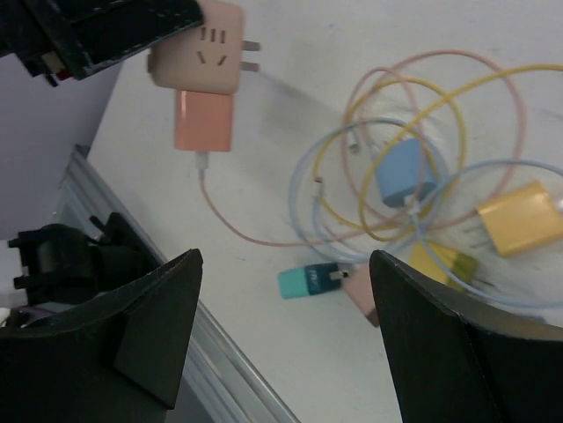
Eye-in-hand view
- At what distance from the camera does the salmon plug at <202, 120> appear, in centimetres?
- roughly 24.4 centimetres
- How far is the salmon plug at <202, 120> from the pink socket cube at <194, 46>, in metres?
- roughly 0.048 metres
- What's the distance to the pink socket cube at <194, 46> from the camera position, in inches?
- roughly 8.5 inches
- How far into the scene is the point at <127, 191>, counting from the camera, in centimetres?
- roughly 54.3 centimetres
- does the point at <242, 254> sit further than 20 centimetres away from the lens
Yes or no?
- yes
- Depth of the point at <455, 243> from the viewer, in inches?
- roughly 10.9 inches
